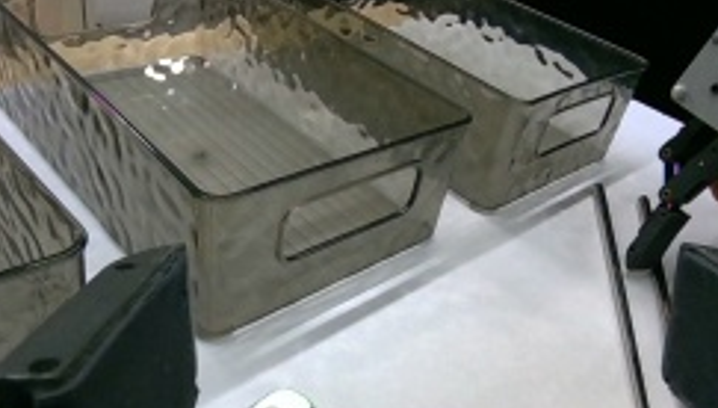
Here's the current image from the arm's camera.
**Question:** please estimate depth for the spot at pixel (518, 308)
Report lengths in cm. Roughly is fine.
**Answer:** 32 cm

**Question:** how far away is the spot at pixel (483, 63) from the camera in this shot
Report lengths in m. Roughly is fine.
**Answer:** 0.54 m

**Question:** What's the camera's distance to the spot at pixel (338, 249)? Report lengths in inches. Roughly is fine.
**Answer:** 12 in

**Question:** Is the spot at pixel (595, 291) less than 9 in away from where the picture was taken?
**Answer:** no

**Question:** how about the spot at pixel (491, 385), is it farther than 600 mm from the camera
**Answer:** no

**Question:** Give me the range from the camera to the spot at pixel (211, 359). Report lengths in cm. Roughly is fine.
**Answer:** 27 cm

